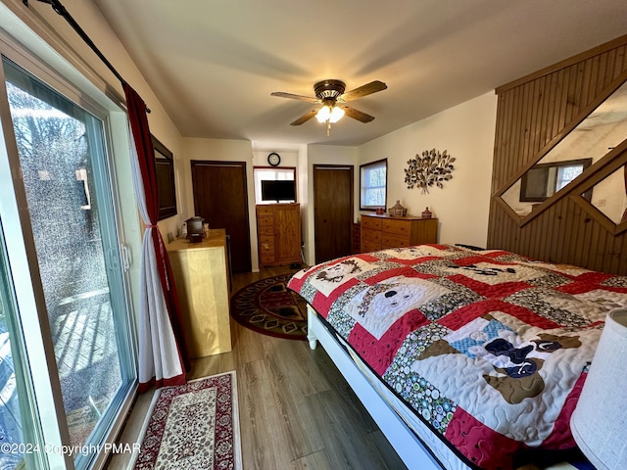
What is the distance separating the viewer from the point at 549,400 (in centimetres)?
68

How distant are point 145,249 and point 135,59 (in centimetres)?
142

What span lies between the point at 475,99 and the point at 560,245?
5.51 ft

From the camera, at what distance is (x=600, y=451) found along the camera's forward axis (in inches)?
16.2

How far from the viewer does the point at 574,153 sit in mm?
2055

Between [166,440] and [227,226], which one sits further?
[227,226]

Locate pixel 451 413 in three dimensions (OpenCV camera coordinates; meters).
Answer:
(0.42, 0.54, 0.78)

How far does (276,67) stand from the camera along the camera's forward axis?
203 centimetres

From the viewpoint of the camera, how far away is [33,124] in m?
1.08

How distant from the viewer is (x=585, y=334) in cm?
87

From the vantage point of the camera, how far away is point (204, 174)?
434 cm

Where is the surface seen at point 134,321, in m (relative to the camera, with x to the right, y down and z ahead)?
(-1.28, 0.62, 1.84)

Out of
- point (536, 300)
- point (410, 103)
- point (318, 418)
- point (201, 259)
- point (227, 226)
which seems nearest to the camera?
point (536, 300)

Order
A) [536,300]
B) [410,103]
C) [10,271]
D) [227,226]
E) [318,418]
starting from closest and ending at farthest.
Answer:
[10,271], [536,300], [318,418], [410,103], [227,226]

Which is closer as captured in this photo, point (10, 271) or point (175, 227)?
point (10, 271)

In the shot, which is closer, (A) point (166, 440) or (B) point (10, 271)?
(B) point (10, 271)

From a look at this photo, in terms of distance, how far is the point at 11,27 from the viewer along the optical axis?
0.88 m

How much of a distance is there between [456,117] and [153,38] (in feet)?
9.81

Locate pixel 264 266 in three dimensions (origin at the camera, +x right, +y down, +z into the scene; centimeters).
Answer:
(-96, 62, 496)

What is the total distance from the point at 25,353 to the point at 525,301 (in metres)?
2.10

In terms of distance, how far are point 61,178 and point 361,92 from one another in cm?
201

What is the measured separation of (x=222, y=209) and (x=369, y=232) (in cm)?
258

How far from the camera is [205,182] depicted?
4.36m
